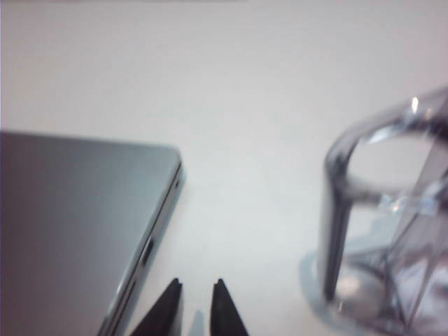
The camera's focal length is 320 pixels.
<question>Which way should I jog the tool to line it up with the laptop, left or right? Tell me briefly.</question>
<answer>That's left.</answer>
<question>how much further does the gripper need to advance to be level with the laptop
Use m. Tell me briefly.</question>
<answer>0.068 metres.</answer>
